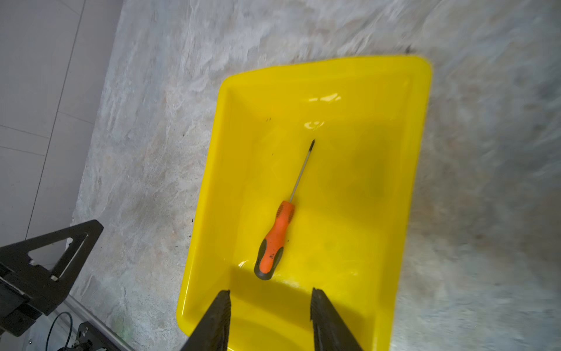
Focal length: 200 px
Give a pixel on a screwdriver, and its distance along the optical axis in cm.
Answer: (275,240), 22.1 cm
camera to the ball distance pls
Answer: I don't see any ball in this image.
